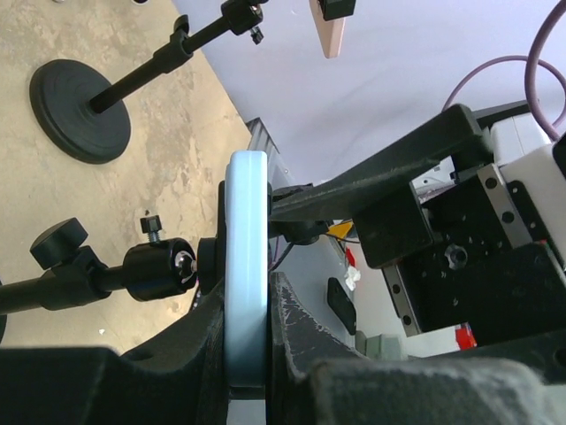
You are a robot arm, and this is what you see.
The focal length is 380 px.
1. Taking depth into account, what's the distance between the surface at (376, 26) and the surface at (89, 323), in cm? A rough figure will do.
The distance is about 65cm.
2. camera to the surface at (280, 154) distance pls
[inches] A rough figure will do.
It's roughly 35in from the lens.
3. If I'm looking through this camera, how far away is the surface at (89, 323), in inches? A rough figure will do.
14in or so.
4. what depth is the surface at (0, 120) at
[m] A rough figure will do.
Close to 0.32m.
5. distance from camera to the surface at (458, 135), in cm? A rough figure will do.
20cm, roughly.
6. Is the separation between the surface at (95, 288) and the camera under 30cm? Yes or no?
yes
